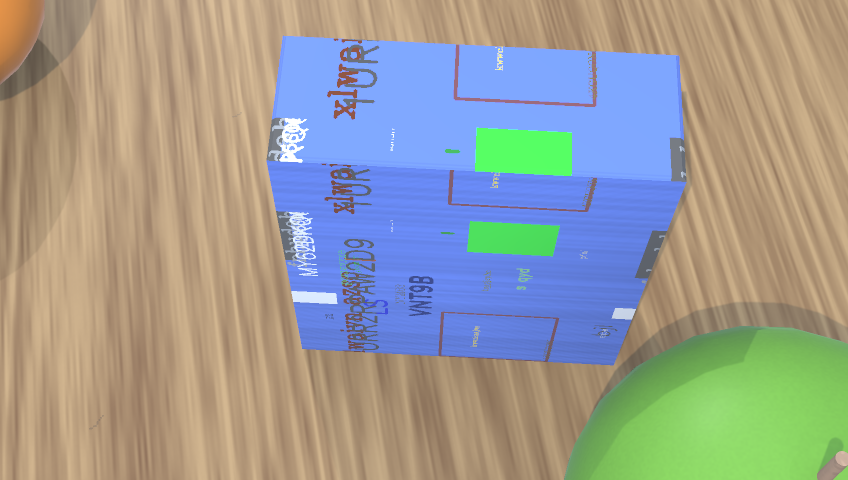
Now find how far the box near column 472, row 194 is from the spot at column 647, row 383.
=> About 4.9 centimeters.
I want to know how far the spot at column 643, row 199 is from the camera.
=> About 22.6 centimeters.
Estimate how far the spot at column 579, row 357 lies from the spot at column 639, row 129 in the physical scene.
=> About 8.5 centimeters.
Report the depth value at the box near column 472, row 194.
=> About 22.8 centimeters.
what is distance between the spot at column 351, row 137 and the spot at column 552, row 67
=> About 4.1 centimeters.
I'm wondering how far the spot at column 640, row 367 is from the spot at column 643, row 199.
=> About 3.7 centimeters.
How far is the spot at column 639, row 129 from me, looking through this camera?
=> About 22.4 centimeters.
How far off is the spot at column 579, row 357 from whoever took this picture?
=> About 29.3 centimeters.
